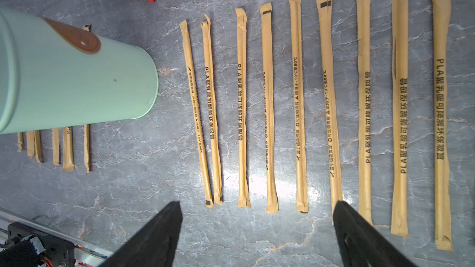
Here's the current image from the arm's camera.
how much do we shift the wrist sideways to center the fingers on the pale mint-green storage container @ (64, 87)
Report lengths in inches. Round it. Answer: 7 left
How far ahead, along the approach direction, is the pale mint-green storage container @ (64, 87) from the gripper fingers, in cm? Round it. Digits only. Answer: 9
